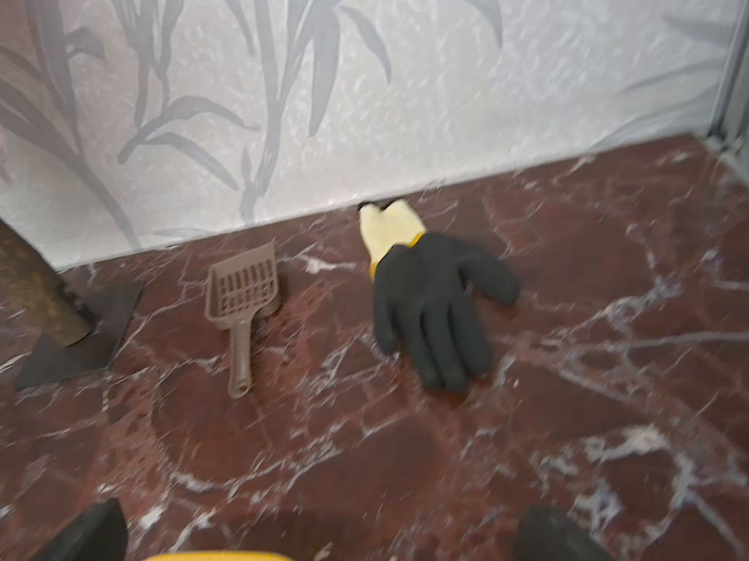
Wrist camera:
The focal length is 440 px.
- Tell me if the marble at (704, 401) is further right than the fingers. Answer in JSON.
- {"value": true}
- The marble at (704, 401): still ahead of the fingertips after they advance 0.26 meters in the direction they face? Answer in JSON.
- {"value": false}
